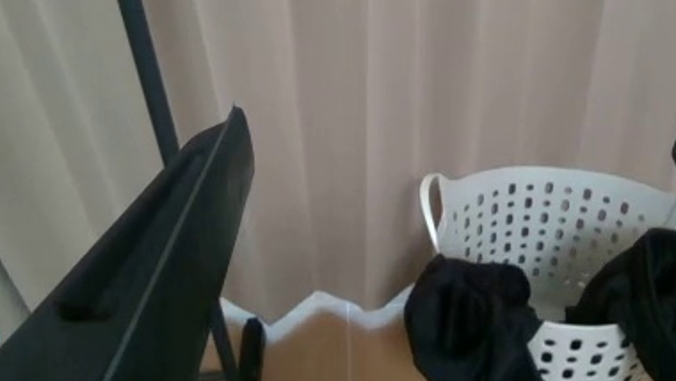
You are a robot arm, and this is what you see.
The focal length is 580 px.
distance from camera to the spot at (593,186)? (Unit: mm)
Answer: about 991mm
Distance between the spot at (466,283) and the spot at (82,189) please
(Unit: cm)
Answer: about 64.1cm
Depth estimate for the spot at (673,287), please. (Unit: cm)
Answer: about 71.0cm
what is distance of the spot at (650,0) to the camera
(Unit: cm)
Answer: about 78.4cm
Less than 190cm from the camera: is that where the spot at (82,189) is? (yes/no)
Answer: yes
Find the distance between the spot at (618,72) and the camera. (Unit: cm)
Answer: about 86.4cm
